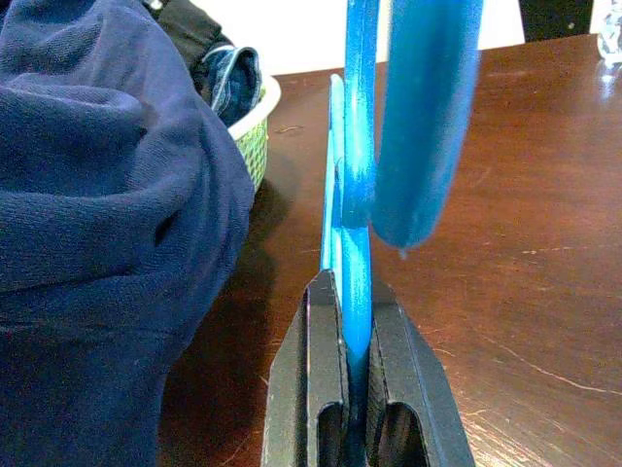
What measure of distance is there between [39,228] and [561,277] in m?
0.23

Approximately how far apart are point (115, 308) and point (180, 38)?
247 millimetres

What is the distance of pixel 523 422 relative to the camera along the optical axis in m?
0.16

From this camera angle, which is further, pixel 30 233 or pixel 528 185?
pixel 528 185

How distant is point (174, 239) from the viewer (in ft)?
0.46

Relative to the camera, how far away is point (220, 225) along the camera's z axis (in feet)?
0.57

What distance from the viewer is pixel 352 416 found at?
77mm

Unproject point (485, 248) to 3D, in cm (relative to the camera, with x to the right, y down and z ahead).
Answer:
(10.7, 1.1, 23.9)

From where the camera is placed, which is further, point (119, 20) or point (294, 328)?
point (119, 20)

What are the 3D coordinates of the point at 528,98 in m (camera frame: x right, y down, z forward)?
(0.210, -0.126, 0.375)

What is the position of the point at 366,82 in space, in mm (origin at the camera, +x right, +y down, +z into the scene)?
(14, -36, 95)

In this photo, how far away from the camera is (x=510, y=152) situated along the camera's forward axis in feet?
1.02

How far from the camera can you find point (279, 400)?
0.222ft

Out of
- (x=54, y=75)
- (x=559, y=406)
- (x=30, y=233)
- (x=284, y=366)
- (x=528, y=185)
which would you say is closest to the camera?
(x=284, y=366)

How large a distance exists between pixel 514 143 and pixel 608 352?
19.9 centimetres

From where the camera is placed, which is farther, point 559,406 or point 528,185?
point 528,185

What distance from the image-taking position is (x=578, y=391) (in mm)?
162

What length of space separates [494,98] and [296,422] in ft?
1.36

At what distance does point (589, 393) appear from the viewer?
160mm

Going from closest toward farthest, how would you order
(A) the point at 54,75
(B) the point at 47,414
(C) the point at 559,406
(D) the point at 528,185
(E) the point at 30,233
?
(E) the point at 30,233 → (B) the point at 47,414 → (C) the point at 559,406 → (A) the point at 54,75 → (D) the point at 528,185

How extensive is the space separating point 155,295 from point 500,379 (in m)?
0.15

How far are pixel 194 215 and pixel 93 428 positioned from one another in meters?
0.08

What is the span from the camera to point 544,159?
0.960ft
